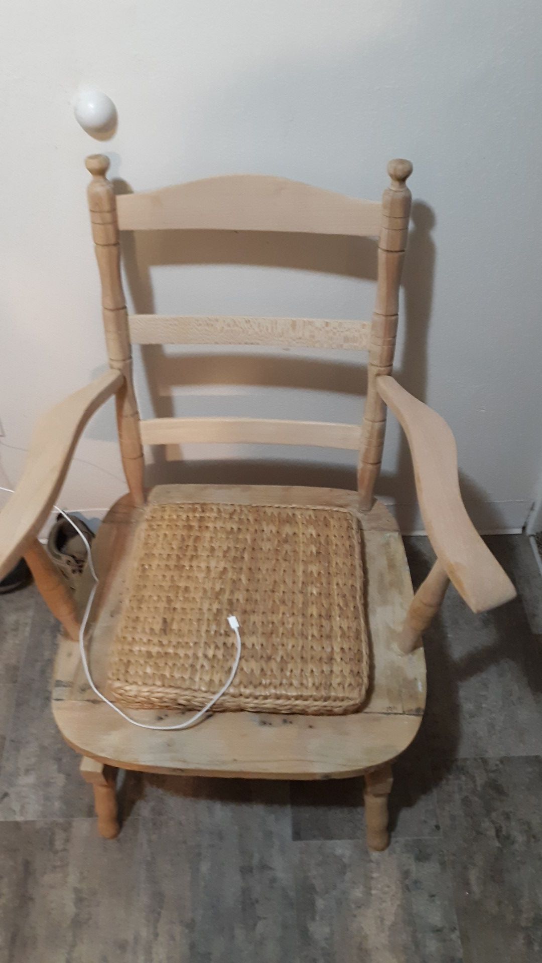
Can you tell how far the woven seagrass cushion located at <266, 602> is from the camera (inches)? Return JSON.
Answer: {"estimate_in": 57.9}
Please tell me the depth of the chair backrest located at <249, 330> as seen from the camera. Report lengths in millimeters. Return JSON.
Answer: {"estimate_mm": 1519}
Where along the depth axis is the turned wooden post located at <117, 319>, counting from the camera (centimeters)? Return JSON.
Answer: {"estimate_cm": 148.1}
